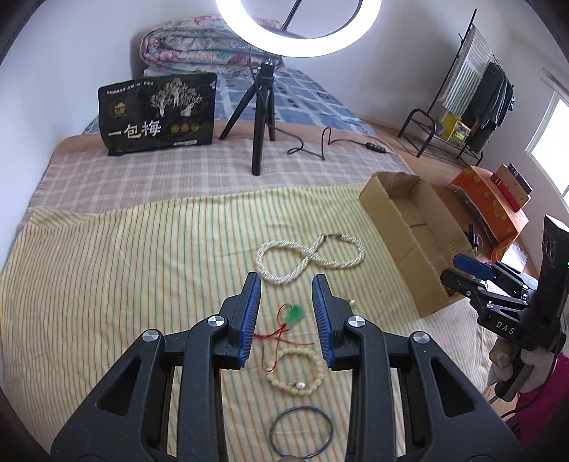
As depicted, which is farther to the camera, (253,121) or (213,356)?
(253,121)

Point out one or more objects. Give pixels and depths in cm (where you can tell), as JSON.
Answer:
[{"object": "clothes rack", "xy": [476, 91]}, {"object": "bright window", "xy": [553, 142]}, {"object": "bed", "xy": [149, 184], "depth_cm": 30.1}, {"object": "striped yellow sheet", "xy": [106, 269], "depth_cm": 19.9}]

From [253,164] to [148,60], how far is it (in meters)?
0.861

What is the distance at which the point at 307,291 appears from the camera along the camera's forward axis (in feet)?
0.847

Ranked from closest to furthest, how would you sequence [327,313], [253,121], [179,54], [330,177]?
[327,313] → [330,177] → [253,121] → [179,54]

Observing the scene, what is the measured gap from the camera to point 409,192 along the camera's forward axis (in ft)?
1.450

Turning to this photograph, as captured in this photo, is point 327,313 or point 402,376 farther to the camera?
point 327,313

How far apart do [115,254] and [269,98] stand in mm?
356

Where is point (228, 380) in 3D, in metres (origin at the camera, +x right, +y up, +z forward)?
(-0.057, -0.156, 0.174)

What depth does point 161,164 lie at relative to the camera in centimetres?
33.8

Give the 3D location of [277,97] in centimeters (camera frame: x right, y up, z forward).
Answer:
(-3.2, 48.6, 73.7)

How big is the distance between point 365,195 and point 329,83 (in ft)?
5.110

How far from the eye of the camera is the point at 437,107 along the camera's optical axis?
1.548m

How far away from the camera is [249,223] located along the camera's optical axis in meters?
0.303

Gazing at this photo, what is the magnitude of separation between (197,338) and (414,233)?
425 mm

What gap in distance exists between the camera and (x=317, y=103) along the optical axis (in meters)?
0.810

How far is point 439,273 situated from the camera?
32.5 cm

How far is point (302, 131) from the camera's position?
20.98 inches
